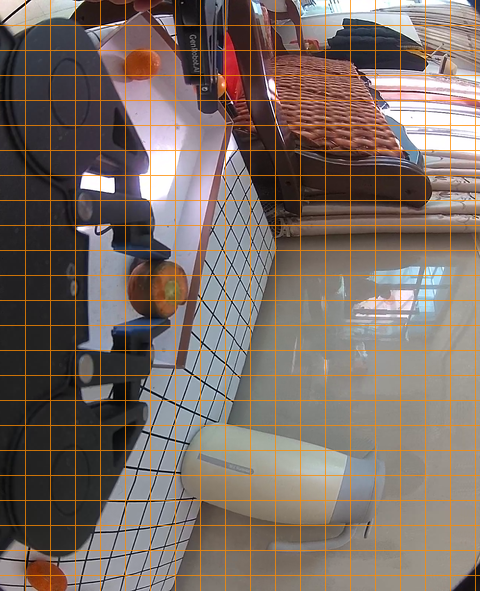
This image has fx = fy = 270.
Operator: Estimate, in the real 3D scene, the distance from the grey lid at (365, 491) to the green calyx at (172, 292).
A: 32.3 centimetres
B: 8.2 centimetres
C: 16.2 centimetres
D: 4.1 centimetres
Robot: A
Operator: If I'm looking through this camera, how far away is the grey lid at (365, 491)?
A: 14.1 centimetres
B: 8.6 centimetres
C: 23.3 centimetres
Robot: C
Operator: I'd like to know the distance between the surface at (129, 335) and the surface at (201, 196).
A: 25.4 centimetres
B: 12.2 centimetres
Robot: A
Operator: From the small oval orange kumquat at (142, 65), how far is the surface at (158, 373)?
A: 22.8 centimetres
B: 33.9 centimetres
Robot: B
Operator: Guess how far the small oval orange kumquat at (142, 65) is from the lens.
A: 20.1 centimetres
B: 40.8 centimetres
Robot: A
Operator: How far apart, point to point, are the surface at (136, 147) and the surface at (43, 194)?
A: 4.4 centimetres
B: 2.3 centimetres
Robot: A
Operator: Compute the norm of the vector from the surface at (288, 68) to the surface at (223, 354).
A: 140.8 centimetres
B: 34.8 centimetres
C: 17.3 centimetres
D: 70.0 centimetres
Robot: A
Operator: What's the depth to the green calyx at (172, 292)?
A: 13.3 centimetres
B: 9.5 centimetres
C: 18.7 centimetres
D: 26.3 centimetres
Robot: A
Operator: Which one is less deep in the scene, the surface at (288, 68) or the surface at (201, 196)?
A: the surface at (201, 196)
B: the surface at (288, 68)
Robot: A
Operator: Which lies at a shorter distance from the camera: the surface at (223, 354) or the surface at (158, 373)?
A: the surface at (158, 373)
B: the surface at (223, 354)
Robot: A
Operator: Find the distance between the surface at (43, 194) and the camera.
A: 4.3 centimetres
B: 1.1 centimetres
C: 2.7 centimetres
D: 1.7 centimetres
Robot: A
